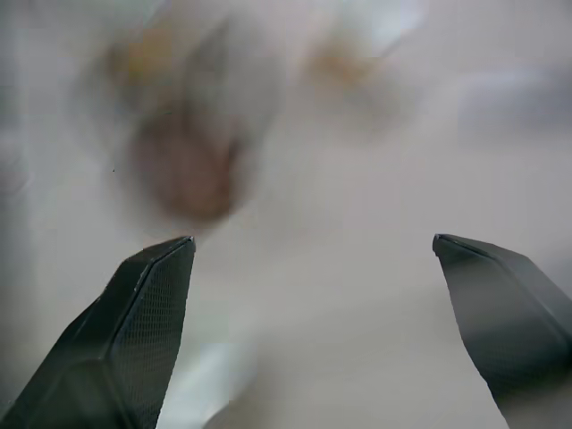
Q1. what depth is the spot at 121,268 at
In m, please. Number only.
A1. 0.074

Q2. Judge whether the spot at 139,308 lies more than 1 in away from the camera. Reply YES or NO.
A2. YES

